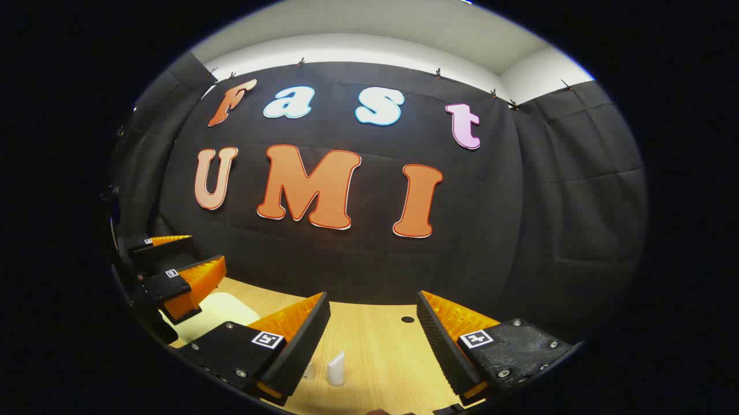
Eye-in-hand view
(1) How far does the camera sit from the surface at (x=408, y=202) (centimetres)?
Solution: ~66 cm
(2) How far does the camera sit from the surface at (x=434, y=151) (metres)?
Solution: ~0.66 m
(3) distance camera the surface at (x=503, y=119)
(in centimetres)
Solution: ~69 cm
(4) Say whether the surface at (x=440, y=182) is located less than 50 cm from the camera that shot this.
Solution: no
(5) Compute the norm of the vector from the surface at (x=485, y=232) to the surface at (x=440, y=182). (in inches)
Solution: ~13 in
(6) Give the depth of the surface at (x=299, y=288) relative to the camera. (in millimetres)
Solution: ~656 mm
